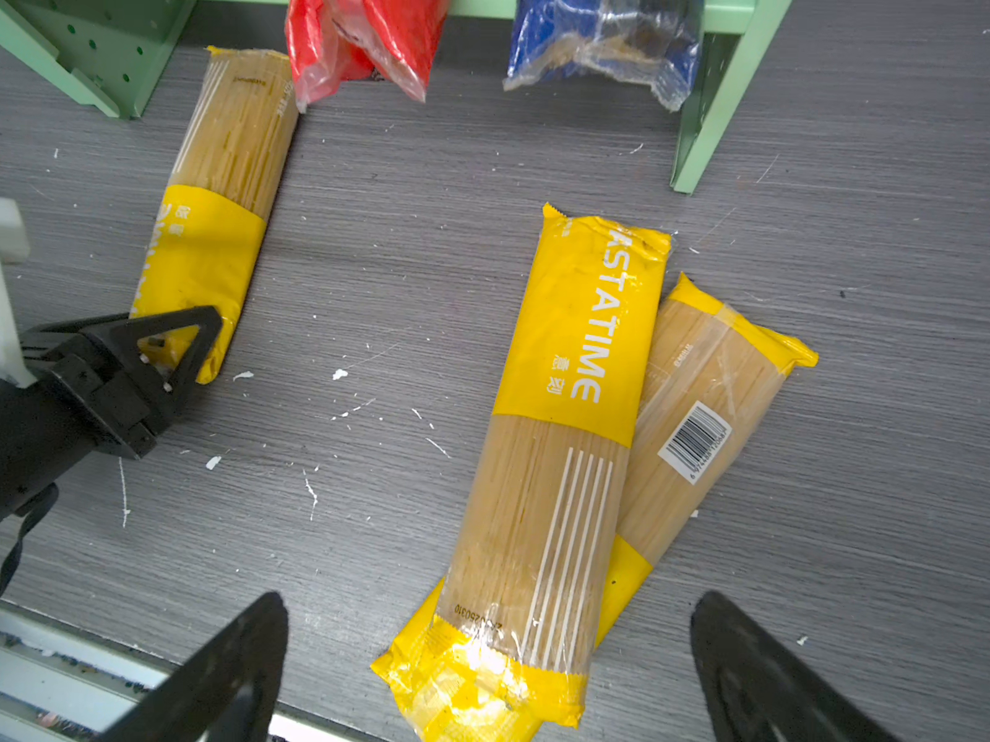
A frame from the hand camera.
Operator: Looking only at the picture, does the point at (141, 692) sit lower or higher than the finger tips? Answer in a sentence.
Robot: In the picture, the point at (141, 692) appears lower than the finger tips.
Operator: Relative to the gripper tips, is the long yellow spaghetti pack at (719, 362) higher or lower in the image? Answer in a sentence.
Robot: In the image, the long yellow spaghetti pack at (719, 362) appears higher than the gripper tips.
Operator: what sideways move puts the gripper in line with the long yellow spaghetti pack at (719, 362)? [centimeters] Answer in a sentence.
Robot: It comes to 13.3 cm right.
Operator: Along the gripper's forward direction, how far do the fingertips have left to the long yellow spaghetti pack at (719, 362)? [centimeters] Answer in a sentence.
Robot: I'd say 15.4 cm.
